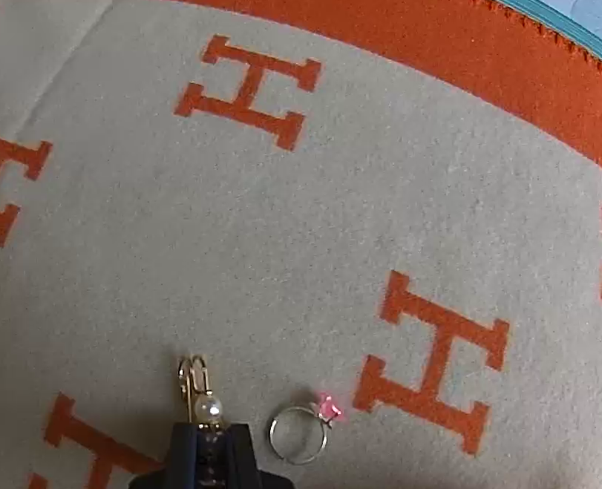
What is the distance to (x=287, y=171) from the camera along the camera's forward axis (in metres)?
0.152

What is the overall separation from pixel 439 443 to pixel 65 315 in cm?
12.5

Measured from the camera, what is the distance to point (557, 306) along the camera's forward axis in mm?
145

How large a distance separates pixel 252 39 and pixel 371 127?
0.199ft

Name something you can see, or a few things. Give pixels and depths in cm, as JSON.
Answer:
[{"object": "pink stone", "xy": [301, 430], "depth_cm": 12.4}, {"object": "gold pearl brooch pin", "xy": [203, 393], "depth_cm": 12.4}]

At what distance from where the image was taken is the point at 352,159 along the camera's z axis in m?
0.156

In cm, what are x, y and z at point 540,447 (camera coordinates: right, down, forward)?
(8.5, 6.3, 12.8)

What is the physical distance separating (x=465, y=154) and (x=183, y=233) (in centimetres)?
10.6

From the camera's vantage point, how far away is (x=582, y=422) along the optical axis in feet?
0.433

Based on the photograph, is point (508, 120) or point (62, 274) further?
point (508, 120)

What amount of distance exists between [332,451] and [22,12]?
23.9 centimetres

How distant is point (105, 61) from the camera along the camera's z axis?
0.541ft

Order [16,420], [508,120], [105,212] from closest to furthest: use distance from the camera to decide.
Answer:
[16,420] → [105,212] → [508,120]

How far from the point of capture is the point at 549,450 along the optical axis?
0.420 ft

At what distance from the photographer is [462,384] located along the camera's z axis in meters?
0.133

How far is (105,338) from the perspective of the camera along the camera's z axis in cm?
12.7

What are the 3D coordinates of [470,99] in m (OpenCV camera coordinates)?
(0.071, -0.061, 0.172)

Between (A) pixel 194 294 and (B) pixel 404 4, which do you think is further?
(B) pixel 404 4
